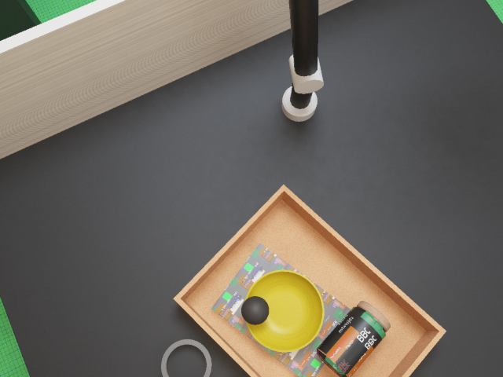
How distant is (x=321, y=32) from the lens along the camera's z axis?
116.9 cm

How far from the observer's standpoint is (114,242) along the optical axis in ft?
3.436

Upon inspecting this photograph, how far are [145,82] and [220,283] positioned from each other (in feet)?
1.474

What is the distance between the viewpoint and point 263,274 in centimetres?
101.7

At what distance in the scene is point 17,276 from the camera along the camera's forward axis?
103.0cm

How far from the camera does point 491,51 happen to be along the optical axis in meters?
1.157

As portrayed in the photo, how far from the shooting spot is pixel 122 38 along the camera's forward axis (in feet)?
2.994

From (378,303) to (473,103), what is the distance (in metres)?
0.489

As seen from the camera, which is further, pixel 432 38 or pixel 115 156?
pixel 432 38

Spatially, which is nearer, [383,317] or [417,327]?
[383,317]

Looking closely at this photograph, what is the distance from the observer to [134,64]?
1.005 meters

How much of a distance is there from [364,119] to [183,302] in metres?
0.543

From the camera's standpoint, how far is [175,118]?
3.659ft

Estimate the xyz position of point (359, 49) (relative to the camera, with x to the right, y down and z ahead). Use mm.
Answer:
(243, -314, 1158)

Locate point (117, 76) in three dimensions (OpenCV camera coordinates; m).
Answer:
(-0.265, -0.221, 1.017)

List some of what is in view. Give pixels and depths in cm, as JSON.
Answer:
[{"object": "jar", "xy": [354, 339], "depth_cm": 91.5}]

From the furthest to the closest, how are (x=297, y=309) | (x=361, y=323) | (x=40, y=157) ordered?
(x=40, y=157) → (x=297, y=309) → (x=361, y=323)

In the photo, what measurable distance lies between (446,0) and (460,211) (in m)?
0.500
